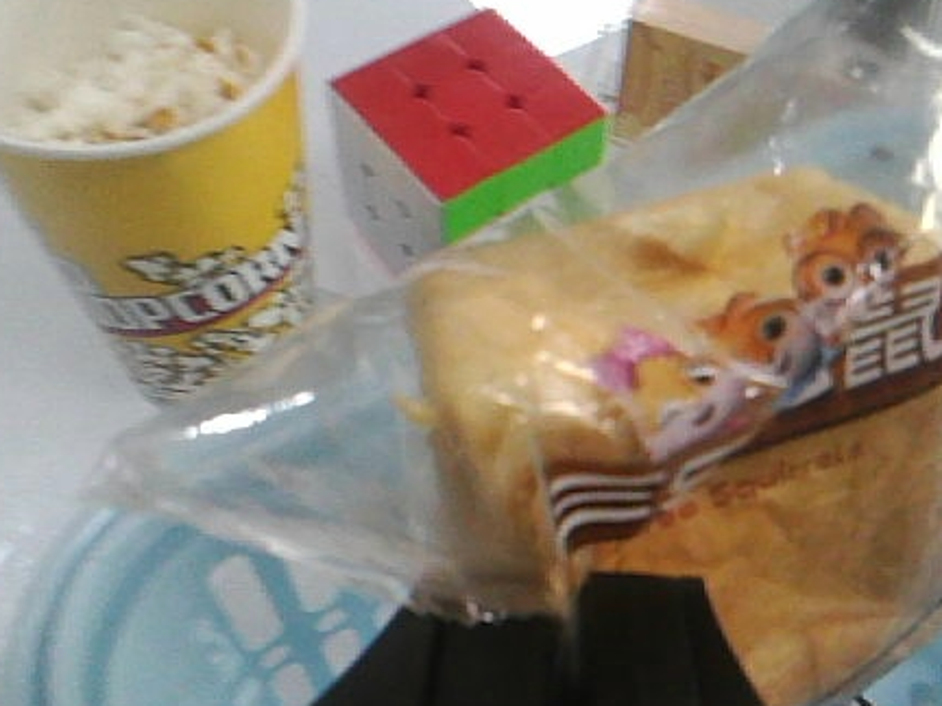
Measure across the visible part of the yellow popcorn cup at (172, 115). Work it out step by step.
Physical size: about 11.5 cm
Endpoints: (28, 221), (301, 22)
Size in pixels = sqrt((301 - 28)^2 + (221 - 22)^2) = 338 px
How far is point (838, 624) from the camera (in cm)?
14.1
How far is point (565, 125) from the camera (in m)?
0.459
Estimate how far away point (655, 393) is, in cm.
11.0
